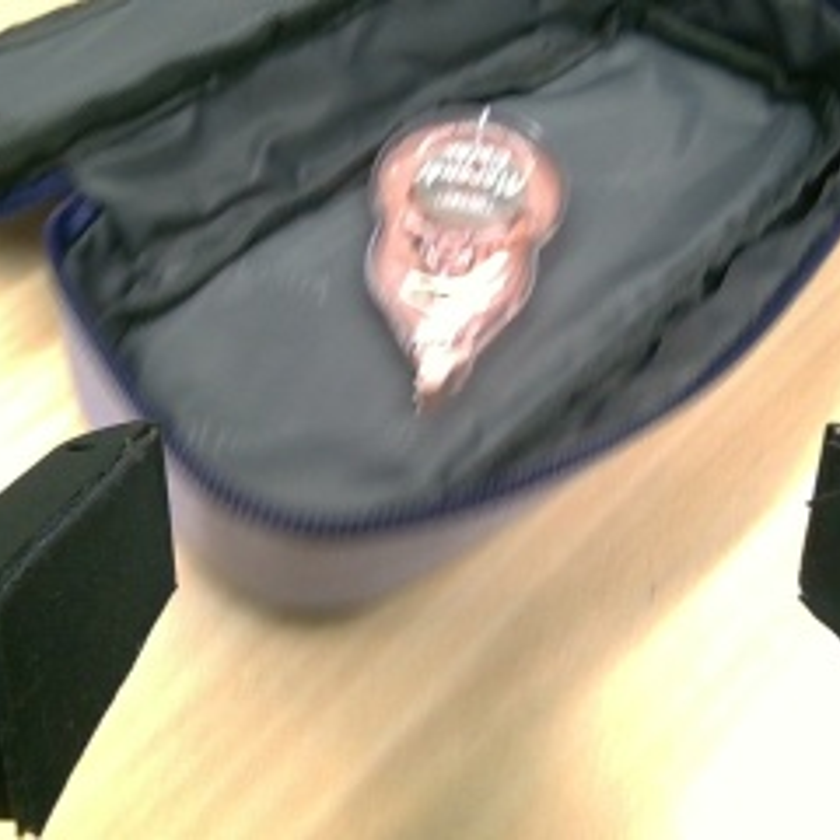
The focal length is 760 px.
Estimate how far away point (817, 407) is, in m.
0.189
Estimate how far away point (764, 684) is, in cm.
15.5
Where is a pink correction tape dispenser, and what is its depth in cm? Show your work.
Position in the image: (467, 183)
Edges: (378, 227), (530, 289)
Apparent size = sqrt((530 - 378)^2 + (289 - 227)^2) = 164 px
Actual size ≈ 4.3 cm
Distance from the camera = focal length * actual size / apparent size = 760 * 4.3 / 164 = 19.9 cm
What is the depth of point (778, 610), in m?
0.163
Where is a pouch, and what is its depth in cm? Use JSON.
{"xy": [194, 117], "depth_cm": 19.1}
